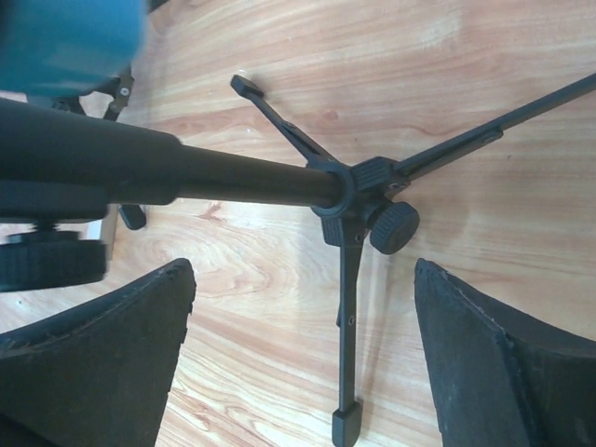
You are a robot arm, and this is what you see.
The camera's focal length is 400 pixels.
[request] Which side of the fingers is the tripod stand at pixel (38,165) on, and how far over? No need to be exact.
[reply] Left: 0.05 m
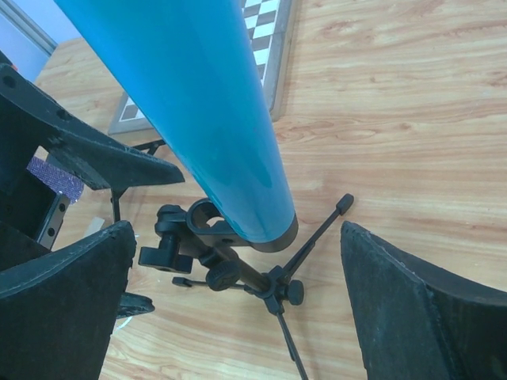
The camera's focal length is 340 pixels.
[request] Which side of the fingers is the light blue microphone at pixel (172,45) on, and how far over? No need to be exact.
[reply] Left: 0.01 m
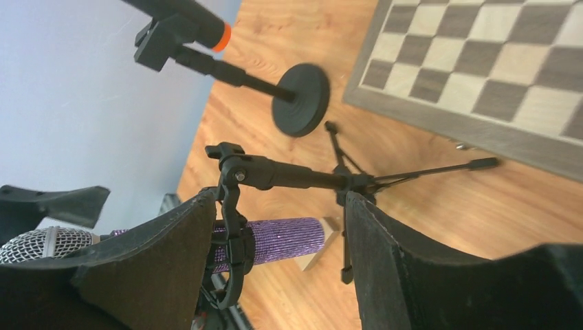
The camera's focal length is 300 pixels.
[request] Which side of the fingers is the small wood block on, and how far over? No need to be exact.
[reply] Right: 0.06 m
